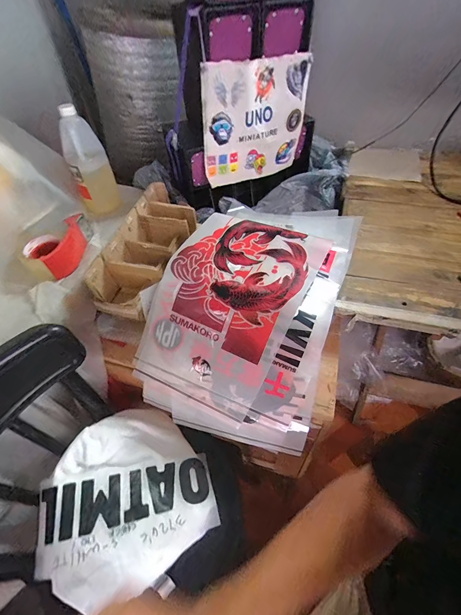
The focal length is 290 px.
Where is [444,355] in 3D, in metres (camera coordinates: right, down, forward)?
(0.778, 0.174, 1.049)

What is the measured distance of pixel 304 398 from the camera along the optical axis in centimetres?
51.9

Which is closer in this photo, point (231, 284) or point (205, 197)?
point (231, 284)

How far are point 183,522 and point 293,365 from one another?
13.59 inches

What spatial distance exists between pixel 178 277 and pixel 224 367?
194mm

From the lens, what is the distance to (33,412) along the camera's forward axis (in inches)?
21.57

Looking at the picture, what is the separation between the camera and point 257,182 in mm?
841

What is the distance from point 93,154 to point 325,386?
707 mm

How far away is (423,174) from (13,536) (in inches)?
54.22

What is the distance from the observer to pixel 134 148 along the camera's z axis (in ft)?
3.181

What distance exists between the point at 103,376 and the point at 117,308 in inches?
6.22

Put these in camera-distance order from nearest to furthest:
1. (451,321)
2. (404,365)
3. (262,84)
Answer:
(451,321) < (262,84) < (404,365)

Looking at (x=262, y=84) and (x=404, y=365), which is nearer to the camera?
(x=262, y=84)

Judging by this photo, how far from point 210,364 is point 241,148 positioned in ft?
1.826

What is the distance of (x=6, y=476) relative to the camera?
1.747 feet

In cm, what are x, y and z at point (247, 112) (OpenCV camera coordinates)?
(4.0, -46.6, 69.1)

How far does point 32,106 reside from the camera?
114.3 cm

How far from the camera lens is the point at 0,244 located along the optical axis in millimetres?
563

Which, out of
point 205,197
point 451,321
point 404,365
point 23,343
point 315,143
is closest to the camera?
point 23,343

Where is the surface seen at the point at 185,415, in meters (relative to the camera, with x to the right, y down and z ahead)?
(-0.095, 0.225, 0.602)

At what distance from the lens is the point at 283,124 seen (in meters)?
0.744

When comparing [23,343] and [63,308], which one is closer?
[23,343]

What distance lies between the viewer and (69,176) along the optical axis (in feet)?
2.264
